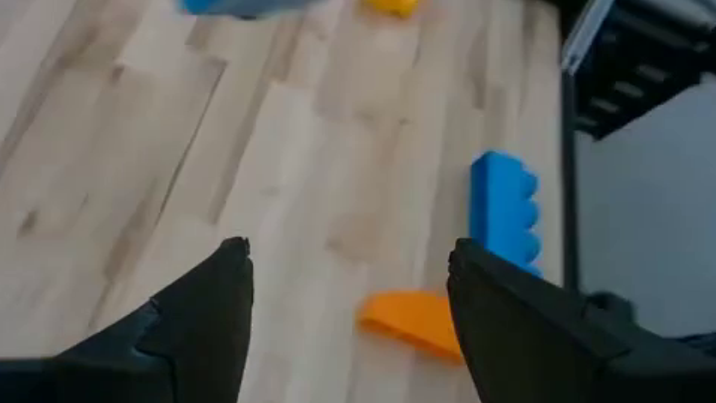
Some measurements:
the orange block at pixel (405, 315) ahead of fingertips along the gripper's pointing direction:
21.1 centimeters
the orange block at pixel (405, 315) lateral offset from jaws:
6.2 centimeters to the right
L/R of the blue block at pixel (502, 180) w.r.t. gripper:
right
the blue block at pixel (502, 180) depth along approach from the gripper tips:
32.0 centimeters
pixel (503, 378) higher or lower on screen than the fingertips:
lower
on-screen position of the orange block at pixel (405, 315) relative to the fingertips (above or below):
below
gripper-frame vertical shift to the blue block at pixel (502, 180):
10.0 centimeters down
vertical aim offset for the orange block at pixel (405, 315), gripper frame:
16.8 centimeters down
